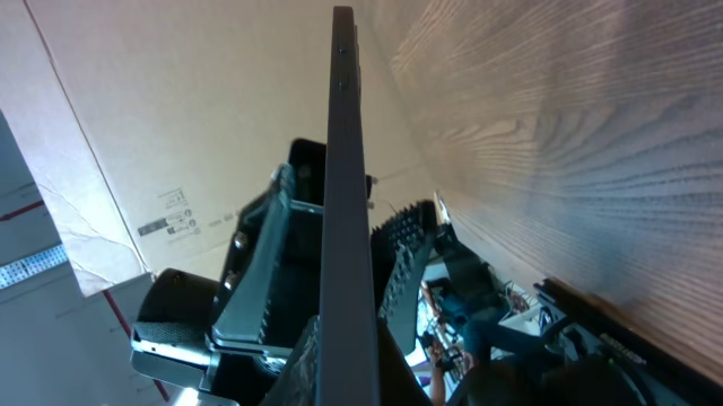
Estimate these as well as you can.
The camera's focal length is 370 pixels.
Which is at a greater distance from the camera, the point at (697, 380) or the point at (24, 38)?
the point at (24, 38)

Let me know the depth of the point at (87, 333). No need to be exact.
about 245 centimetres

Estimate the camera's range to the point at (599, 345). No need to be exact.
about 32 centimetres

